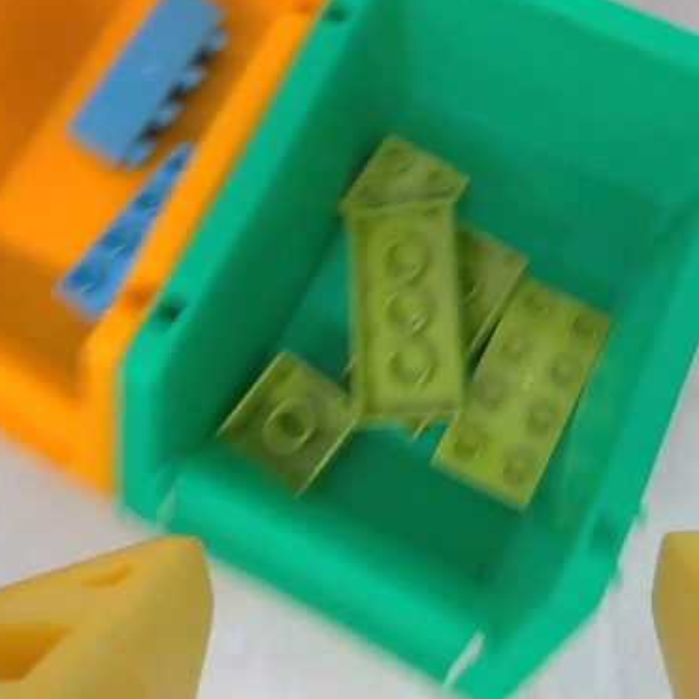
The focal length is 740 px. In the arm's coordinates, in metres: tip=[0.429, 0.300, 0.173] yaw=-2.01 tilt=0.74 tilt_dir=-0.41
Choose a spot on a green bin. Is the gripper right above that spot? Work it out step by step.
Green bin: at (579, 85)
Going straight down, the gripper lands at: (442, 534)
Gap right in the image ~ 0.042 m
Gap up in the image ~ 0.125 m
Image right, in the arm's axes = (cos(yaw), sin(yaw)) = (cos(-2.01), sin(-2.01)) = (-0.425, -0.905)
Image up, in the arm's axes = (-sin(yaw), cos(yaw)) = (0.905, -0.425)
Move = gap right * image right + gap up * image up = 0.042 * (-0.425, -0.905) + 0.125 * (0.905, -0.425) = (0.095, -0.091) m
Goal = tip + move = (0.429, 0.300) + (0.095, -0.091) = (0.524, 0.209) m
Length of the move = sqrt(0.095**2 + (-0.091)**2) = 0.132 m
Lined up (within 0.02 m)? 0.132 >= 0.02, so no
